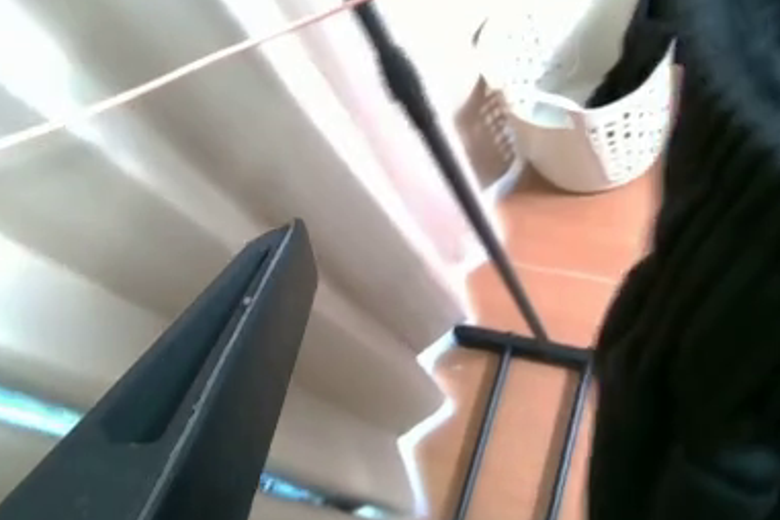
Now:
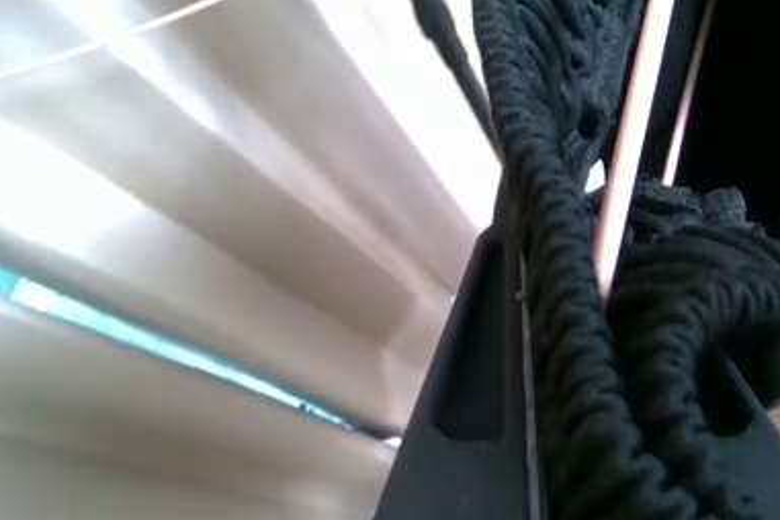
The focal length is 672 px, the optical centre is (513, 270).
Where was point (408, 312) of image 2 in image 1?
[375, 375]
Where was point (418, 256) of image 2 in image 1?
[384, 317]
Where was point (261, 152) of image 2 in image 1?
[222, 224]
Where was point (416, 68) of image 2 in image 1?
[382, 130]
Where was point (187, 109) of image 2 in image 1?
[145, 185]
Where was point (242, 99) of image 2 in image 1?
[202, 170]
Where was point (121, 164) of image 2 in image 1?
[75, 247]
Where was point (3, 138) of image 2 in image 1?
out of view
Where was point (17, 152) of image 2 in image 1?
out of view
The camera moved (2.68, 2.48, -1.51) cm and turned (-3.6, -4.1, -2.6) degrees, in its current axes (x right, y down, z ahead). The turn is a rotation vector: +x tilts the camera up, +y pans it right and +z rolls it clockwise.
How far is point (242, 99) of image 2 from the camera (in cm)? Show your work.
Match in image 1: (202, 170)
Lens distortion: small
Without the rotation = (202, 170) rotated by (3.6, 4.1, 2.6) degrees = (261, 117)
Parallax in x = 261 - 242 = 19 px
Pixels from centre = 261 - 513 = -252 px
Depth = (focal length · move right - pixels from centre · move ahead) / parallax = (672 · 2.68 - (-252) · (-1.51)) / 19 = (1800.96 - 380.52) / 19 = 1420.44 / 19 = 74.8 cm
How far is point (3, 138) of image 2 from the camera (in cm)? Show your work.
Match in image 1: out of view, so can't triangulate
Depth ≈ 50.8 cm
